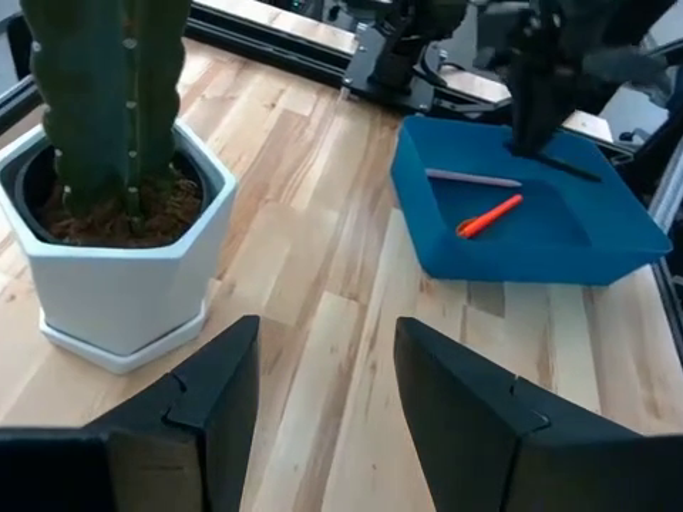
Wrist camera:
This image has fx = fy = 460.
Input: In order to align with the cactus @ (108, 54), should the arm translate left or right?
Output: Left
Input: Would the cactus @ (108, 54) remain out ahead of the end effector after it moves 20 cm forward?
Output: No
